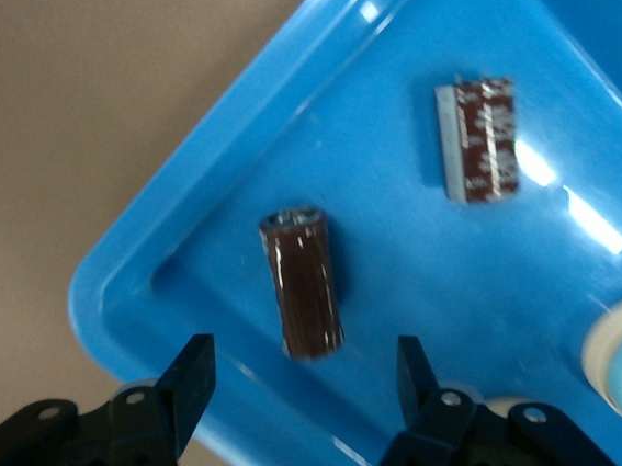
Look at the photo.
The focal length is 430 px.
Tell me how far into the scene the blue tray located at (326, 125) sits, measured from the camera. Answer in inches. I'd say 7.2 inches.
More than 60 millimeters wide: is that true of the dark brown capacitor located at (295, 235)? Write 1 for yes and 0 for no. 0
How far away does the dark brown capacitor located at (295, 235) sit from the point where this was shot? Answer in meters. Looks like 0.171 meters.
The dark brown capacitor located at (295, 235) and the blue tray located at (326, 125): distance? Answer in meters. Just about 0.050 meters.
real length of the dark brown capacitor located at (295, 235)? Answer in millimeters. About 64 millimeters.
